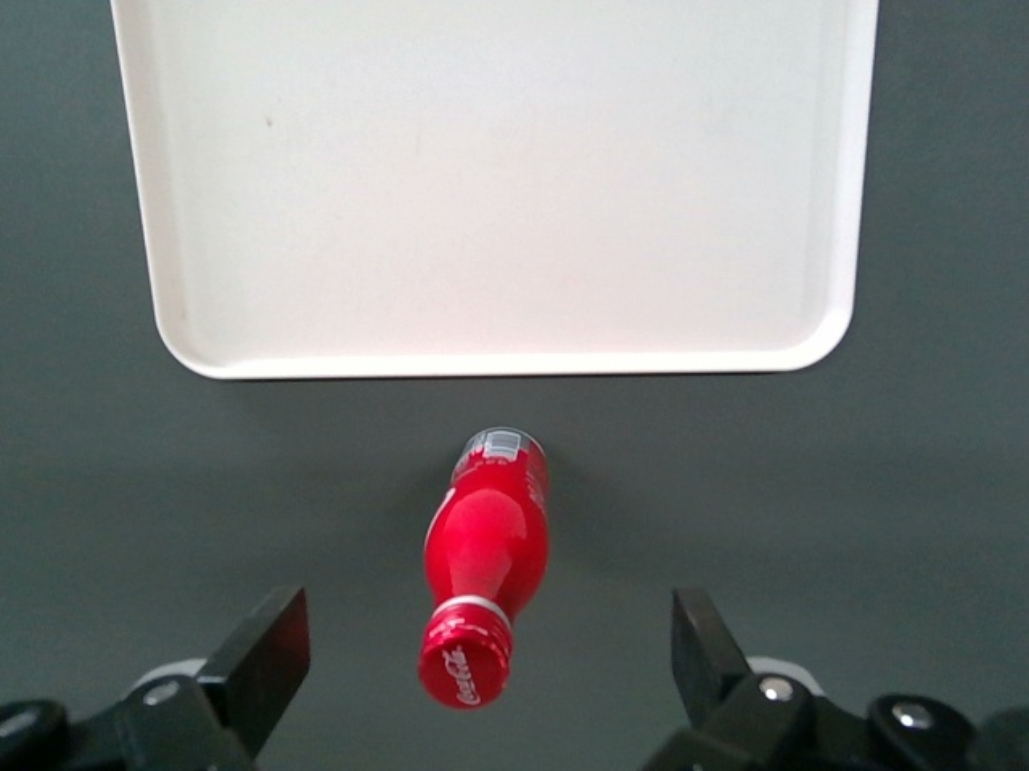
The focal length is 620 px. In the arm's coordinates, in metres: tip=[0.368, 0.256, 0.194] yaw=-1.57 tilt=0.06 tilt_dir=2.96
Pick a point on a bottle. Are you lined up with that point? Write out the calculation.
Bottle: at (487, 546)
Going straight down, the gripper lands at: (510, 412)
Gap right in the picture ≈ -0.005 m
Gap up in the picture ≈ -0.024 m
Picture right, in the arm's axes = (cos(yaw), sin(yaw)) = (cos(-1.57), sin(-1.57)) = (0.001, -1.000)
Picture up, in the arm's axes = (-sin(yaw), cos(yaw)) = (1.000, 0.001)
Move = gap right × picture right + gap up × picture up = -0.005 × (0.001, -1.000) + (-0.024) × (1.000, 0.001) = (-0.024, 0.005) m
Goal = tip + move = (0.368, 0.256) + (-0.024, 0.005) = (0.344, 0.261) m
Distance to move = √((-0.024)² + 0.005²) = 0.025 m
Lined up (within 0.02 m)? 0.025 ≥ 0.02, so no
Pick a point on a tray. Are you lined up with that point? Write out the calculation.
Tray: at (397, 188)
Going straight down, the gripper lands at: (510, 412)
Gap right in the picture ≈ -0.056 m
Gap up in the picture ≈ 0.124 m
Picture right, in the arm's axes = (cos(yaw), sin(yaw)) = (cos(-1.57), sin(-1.57)) = (0.001, -1.000)
Picture up, in the arm's axes = (-sin(yaw), cos(yaw)) = (1.000, 0.001)
Move = gap right × picture right + gap up × picture up = -0.056 × (0.001, -1.000) + 0.124 × (1.000, 0.001) = (0.124, 0.056) m
Goal = tip + move = (0.368, 0.256) + (0.124, 0.056) = (0.492, 0.312) m
Distance to move = √(0.124² + 0.056²) = 0.136 m
Lined up (within 0.02 m)? 0.136 ≥ 0.02, so no
